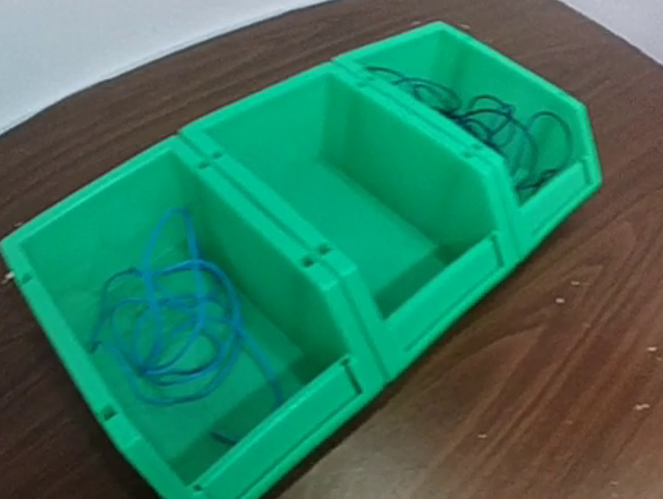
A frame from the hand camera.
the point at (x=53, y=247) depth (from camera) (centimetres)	26.7
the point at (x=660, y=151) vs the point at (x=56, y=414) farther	point at (x=660, y=151)
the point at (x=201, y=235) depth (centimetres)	32.7
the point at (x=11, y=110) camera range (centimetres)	44.9
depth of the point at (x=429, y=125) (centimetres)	31.5
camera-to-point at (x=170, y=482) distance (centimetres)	20.0
